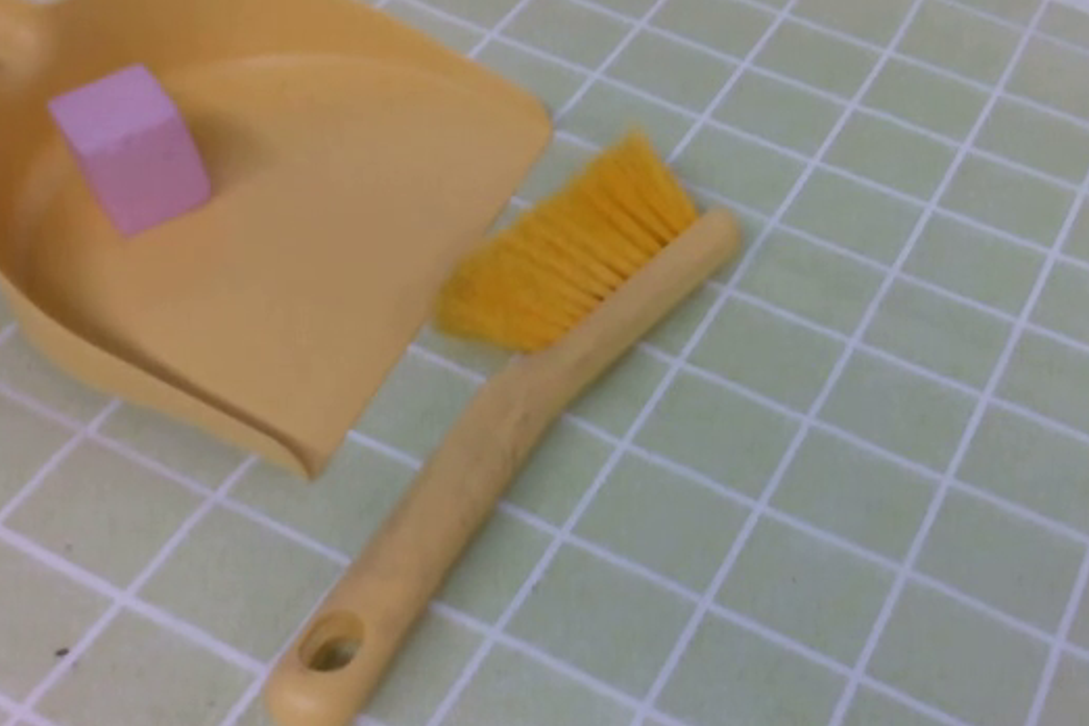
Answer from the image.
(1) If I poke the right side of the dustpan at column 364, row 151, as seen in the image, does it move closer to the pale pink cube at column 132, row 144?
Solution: yes
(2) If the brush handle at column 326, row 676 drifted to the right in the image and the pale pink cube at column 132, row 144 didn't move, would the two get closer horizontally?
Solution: no
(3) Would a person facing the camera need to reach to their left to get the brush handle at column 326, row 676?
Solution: no
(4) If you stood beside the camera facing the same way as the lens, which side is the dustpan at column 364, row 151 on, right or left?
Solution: left
